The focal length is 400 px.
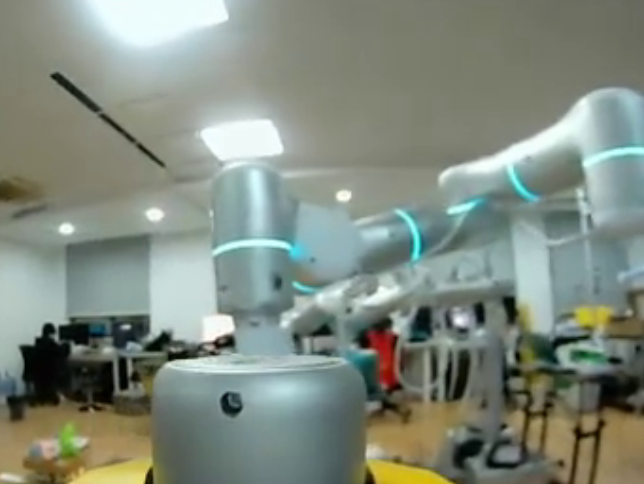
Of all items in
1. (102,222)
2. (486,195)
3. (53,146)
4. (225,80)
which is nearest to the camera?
(486,195)

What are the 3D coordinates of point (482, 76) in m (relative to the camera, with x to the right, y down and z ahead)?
(1.168, -1.198, 2.541)

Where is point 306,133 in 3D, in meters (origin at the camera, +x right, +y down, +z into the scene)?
(-0.112, -0.935, 3.356)

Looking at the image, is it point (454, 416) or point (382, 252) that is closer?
point (382, 252)

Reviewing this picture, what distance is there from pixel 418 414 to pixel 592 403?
1827 mm

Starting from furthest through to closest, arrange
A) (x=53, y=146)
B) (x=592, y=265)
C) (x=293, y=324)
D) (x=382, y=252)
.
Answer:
1. (x=592, y=265)
2. (x=53, y=146)
3. (x=293, y=324)
4. (x=382, y=252)

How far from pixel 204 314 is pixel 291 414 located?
5.11m

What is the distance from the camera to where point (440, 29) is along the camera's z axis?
207.5 cm

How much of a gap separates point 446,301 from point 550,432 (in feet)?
6.16

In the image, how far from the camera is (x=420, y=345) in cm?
448.6

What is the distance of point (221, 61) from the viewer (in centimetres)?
226.6

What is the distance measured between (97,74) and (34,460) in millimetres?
2545

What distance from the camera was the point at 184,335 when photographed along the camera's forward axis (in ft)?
15.88

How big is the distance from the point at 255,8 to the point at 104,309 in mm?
4597

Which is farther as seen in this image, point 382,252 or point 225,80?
point 225,80

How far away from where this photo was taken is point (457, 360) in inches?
169.51

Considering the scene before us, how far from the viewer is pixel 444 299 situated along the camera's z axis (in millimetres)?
1857

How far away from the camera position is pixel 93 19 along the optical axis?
163.8cm

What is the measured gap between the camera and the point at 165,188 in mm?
4110

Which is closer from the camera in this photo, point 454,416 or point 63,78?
point 63,78

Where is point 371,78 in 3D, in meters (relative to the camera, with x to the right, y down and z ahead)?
(0.361, -1.131, 2.600)

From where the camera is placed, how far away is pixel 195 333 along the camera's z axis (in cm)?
483.4

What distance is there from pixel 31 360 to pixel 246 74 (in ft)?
15.81
